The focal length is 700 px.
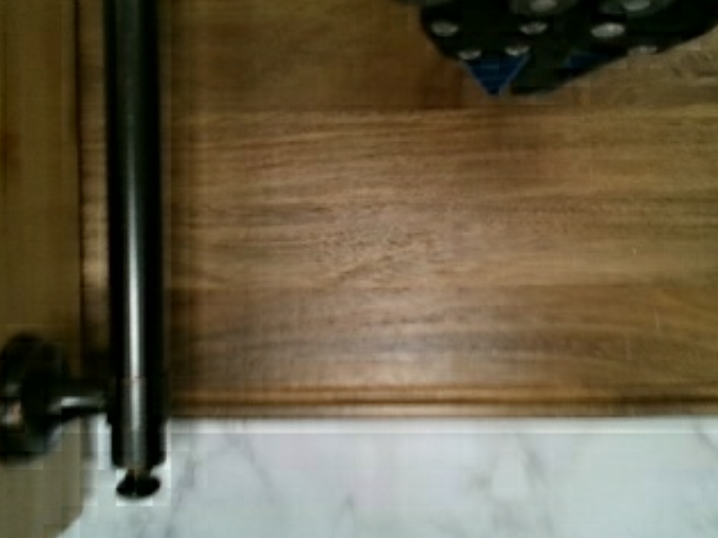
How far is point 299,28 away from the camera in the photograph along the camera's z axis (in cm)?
35.0

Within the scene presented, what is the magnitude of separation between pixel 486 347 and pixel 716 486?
0.446 feet

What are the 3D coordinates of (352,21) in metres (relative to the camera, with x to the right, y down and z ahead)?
(-0.003, -0.123, 0.349)

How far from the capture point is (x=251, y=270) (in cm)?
35.3

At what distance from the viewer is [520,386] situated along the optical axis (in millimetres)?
348

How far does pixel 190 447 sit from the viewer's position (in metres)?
0.368

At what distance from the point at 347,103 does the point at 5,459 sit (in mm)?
216

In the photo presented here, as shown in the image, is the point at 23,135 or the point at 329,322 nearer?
the point at 23,135

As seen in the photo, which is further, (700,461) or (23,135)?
(700,461)

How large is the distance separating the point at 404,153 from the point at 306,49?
72mm

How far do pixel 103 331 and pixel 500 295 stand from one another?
7.81 inches

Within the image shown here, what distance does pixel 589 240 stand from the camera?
345 mm

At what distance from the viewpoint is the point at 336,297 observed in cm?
35.1

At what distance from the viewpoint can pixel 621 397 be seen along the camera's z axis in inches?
13.67

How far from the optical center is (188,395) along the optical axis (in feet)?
1.167

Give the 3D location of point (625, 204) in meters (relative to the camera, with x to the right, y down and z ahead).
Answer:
(0.131, -0.032, 0.344)

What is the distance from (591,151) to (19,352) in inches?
10.69

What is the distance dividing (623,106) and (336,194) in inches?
5.83

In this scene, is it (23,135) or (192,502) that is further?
(192,502)

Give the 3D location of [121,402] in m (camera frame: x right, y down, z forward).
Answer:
(-0.094, 0.053, 0.283)

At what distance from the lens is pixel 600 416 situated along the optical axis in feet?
1.144
